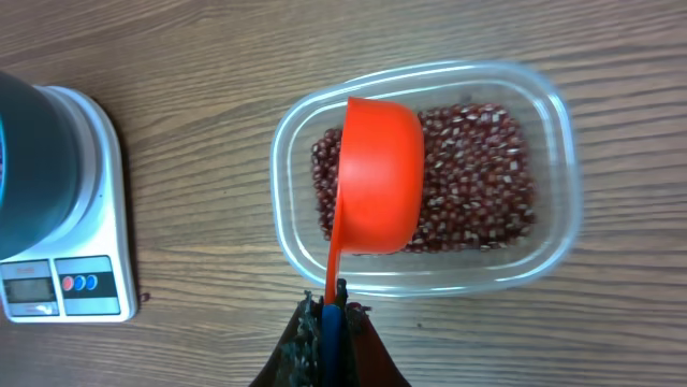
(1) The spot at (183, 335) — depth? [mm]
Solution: 308 millimetres
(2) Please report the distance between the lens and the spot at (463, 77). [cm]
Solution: 18.0 centimetres
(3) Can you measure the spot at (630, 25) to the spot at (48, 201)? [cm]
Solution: 42.0 centimetres
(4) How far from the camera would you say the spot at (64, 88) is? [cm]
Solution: 31.8 centimetres
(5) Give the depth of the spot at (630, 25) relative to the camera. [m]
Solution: 0.219 metres
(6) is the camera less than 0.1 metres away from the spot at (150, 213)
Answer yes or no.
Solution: no
